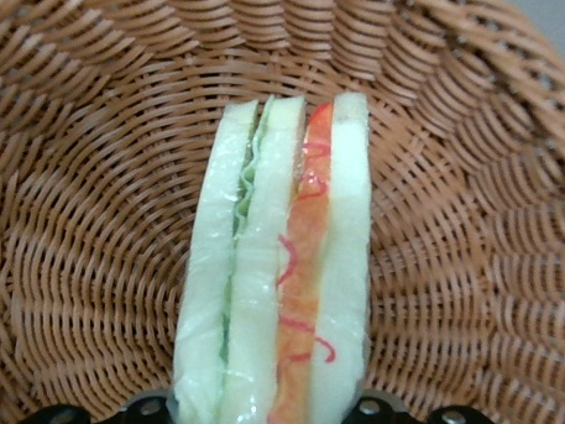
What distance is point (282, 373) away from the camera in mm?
119

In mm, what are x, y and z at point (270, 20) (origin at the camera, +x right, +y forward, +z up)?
(-4, 179, 71)

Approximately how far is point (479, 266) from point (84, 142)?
177 millimetres

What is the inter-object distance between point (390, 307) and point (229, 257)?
0.314ft

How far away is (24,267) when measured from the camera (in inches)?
8.69

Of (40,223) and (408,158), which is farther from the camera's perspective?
(40,223)

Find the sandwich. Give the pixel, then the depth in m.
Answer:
(278, 308), 0.127 m

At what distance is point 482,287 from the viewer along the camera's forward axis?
0.201 meters

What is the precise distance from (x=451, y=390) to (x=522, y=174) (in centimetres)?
10.2

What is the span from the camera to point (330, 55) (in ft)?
0.620

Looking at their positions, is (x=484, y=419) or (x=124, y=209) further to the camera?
(x=124, y=209)

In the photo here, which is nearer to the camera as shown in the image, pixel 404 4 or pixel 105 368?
pixel 404 4

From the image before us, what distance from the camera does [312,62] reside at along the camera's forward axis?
19.3cm

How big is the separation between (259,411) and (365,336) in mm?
33

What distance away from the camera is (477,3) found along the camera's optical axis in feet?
0.473

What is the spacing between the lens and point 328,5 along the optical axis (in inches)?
6.52

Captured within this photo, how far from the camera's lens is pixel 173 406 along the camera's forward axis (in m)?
0.121

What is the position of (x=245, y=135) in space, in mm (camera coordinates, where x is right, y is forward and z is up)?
(-12, 157, 25)
